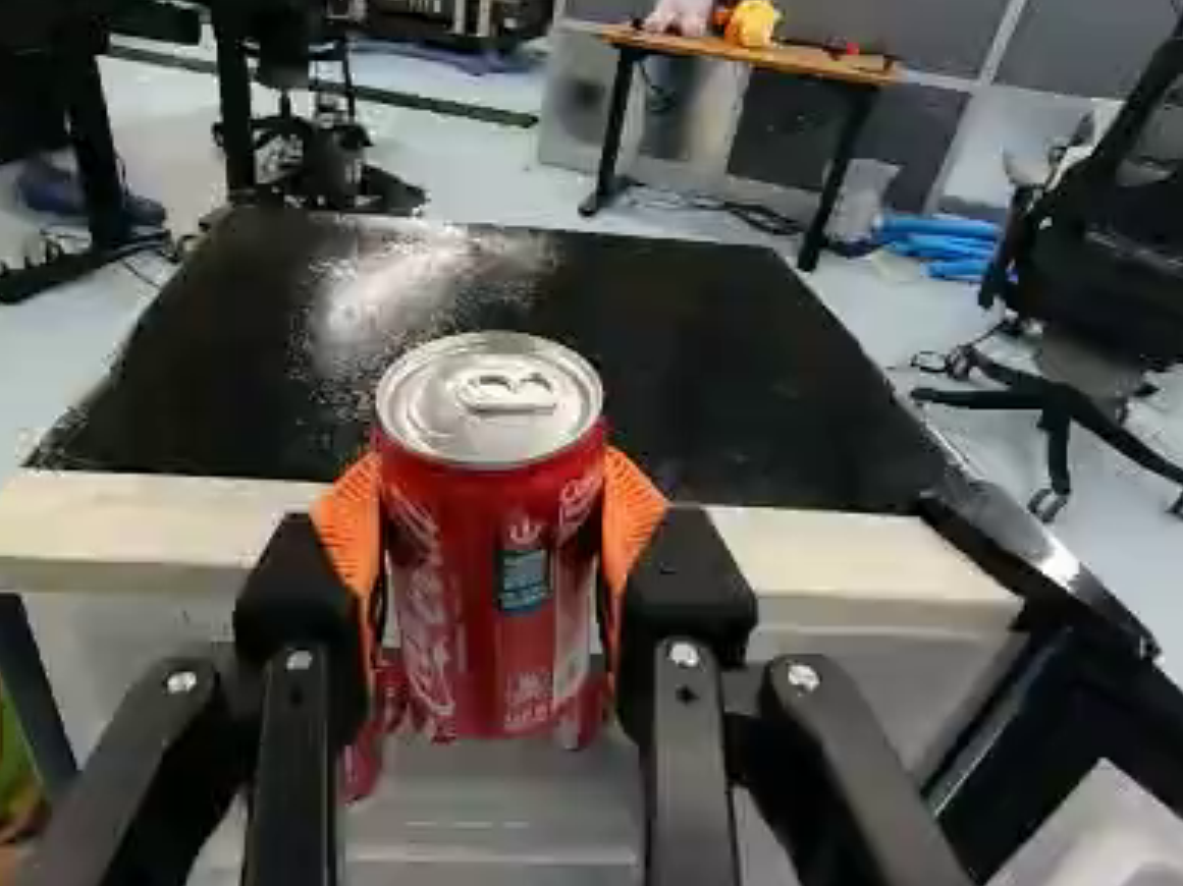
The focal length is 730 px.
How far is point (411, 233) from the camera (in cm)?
58.5
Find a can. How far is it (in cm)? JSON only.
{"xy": [493, 413], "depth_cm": 17.1}
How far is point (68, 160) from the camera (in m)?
3.04
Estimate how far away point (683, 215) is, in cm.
311.0
